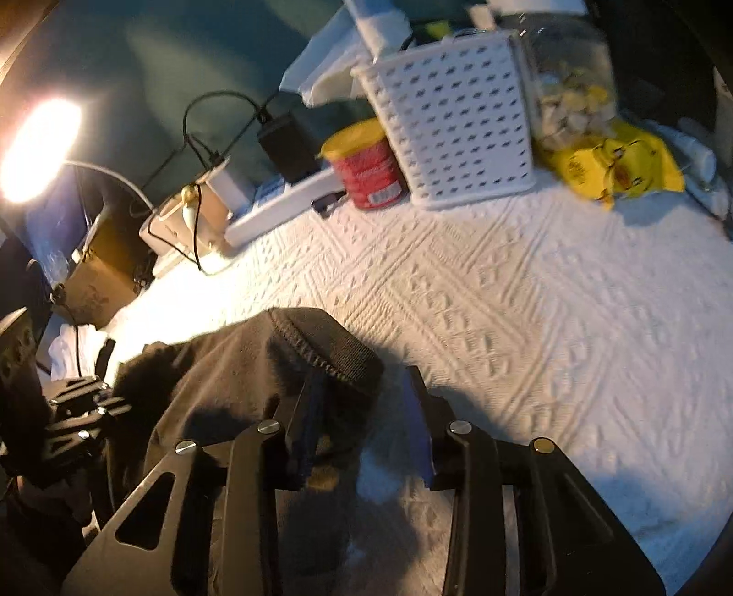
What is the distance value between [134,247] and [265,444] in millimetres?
515

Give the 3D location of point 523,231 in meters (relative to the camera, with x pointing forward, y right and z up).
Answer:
(0.152, 0.100, 0.044)

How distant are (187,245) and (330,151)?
0.241 meters

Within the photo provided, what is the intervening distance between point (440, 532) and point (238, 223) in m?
0.309

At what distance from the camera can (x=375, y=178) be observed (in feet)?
0.665

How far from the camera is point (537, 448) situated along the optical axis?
63 millimetres

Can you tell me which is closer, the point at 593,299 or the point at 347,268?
the point at 593,299

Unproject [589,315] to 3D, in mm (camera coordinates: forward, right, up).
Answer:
(107, 112, -6)

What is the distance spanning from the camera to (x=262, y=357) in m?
0.136

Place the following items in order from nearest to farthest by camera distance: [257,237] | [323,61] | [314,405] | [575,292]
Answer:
[314,405] → [575,292] → [323,61] → [257,237]

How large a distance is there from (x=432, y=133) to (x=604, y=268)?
130 mm

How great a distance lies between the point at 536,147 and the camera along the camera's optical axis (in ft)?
0.521

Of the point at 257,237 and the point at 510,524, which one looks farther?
the point at 257,237

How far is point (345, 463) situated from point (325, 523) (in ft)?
0.105

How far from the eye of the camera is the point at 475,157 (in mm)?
157

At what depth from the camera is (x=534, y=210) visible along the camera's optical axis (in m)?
0.156

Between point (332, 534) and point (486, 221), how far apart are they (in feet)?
0.651

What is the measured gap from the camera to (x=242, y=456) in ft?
0.205

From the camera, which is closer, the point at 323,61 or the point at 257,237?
the point at 323,61

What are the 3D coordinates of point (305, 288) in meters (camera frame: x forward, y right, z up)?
(0.208, -0.042, 0.010)

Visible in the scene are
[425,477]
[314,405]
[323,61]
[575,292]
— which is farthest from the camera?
[323,61]

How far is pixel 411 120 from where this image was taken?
144 mm

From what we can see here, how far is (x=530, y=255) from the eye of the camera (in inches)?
5.56
